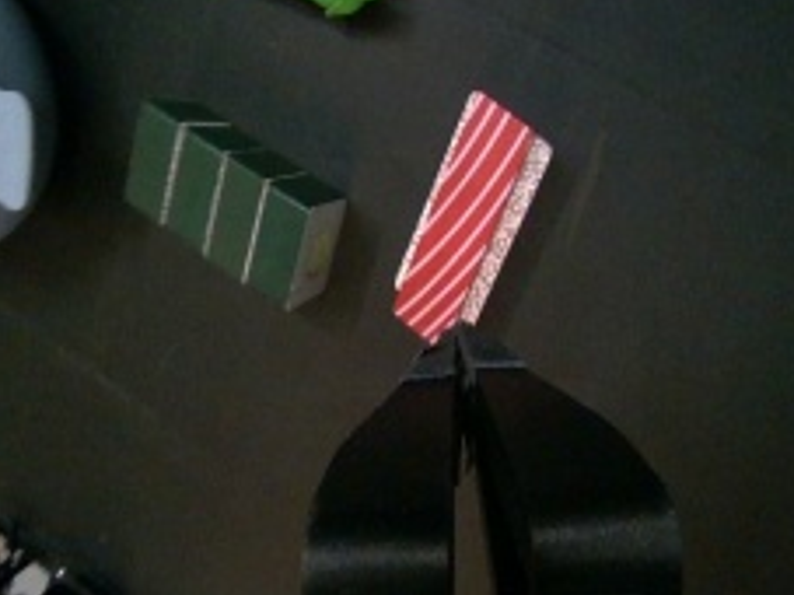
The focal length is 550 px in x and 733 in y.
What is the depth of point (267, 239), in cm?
22.7
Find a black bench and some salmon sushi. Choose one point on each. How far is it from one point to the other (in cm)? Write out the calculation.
Black bench: pixel (701, 57), depth ≈ 20.9 cm
Salmon sushi: pixel (470, 211), depth ≈ 21.1 cm
Difference across the image ≈ 9.9 cm
Depth difference = 21.1 - 20.9 = 0.2 cm
Distance = √(difference across the image² + depth difference²) = √(9.9² + 0.2²) = 9.9 cm
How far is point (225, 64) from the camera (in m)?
0.260
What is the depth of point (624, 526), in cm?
7.2
